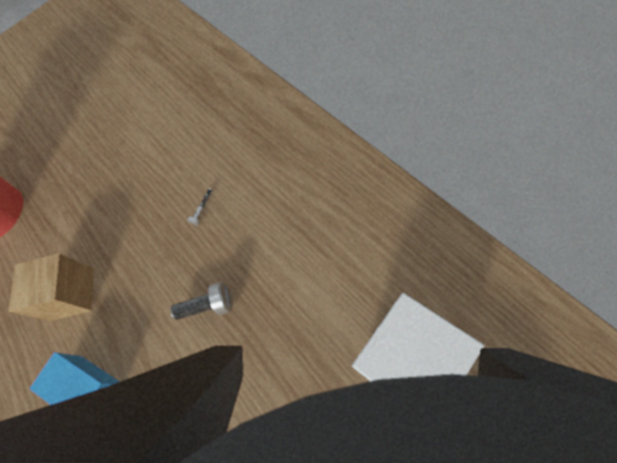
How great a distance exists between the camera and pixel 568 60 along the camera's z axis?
137.5 cm

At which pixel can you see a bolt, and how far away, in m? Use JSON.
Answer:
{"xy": [213, 300], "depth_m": 0.260}

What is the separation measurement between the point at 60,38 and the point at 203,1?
176.3 centimetres

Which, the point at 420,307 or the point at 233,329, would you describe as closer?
the point at 420,307

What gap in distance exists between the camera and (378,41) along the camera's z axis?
5.262 ft

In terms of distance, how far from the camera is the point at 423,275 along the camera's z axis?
0.26m

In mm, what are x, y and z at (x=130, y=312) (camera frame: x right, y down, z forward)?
(-136, 63, 294)

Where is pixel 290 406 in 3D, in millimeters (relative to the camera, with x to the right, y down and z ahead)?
(-1, 13, 29)

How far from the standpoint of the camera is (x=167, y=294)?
0.29 metres

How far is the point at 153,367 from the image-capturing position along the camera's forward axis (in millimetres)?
272

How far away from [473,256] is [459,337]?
82 mm

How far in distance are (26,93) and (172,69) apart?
0.563 ft

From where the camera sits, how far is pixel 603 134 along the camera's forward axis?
1.23m

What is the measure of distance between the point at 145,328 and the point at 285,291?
109 millimetres

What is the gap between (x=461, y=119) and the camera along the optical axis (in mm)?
1365

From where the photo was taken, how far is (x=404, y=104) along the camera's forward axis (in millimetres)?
1444

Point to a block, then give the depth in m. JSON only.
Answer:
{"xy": [416, 344], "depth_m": 0.195}
